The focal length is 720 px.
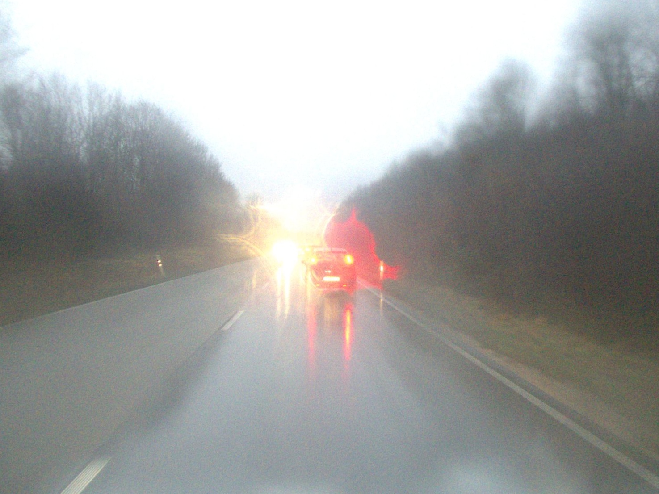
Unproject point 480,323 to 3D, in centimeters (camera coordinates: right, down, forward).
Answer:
(294, 142, 1404)

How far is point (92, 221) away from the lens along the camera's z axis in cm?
3441

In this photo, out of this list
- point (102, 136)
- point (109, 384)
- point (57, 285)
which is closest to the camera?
point (109, 384)

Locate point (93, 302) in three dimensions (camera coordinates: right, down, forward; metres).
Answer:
(-5.98, 1.35, 18.23)

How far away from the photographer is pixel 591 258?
1649cm

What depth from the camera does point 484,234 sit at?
96.5 ft

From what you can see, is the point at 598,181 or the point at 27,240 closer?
the point at 598,181

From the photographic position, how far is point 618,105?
69.4 feet

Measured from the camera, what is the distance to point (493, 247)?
97.3ft

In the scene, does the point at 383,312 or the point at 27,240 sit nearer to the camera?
the point at 27,240

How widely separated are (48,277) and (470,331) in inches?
684

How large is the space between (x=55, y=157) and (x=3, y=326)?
19.2m

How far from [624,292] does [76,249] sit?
74.9 ft

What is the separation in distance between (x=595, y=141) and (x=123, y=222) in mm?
26816

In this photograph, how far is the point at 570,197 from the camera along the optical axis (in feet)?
63.8

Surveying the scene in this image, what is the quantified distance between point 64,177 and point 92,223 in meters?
4.81

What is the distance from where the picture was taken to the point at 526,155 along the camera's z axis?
25.8 meters

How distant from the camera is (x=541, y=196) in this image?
73.7 feet

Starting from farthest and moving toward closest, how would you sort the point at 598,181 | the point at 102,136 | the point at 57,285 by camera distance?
1. the point at 102,136
2. the point at 57,285
3. the point at 598,181

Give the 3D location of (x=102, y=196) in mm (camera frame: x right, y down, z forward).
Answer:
(-11497, -2454, 36502)

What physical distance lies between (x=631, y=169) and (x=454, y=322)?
26.2 ft

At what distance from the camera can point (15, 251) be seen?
25.2m

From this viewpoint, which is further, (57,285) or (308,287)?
(57,285)
